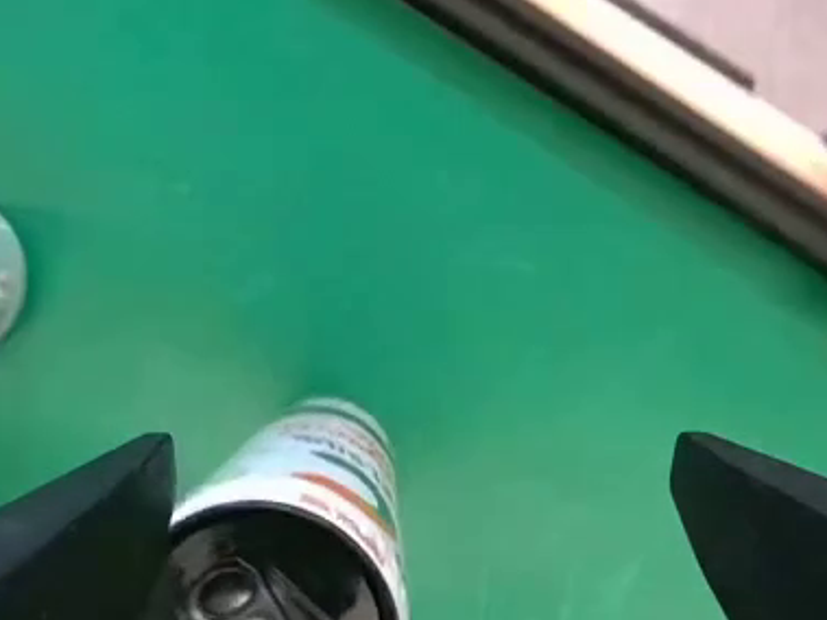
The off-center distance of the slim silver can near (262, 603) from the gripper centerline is 2.9 centimeters left.
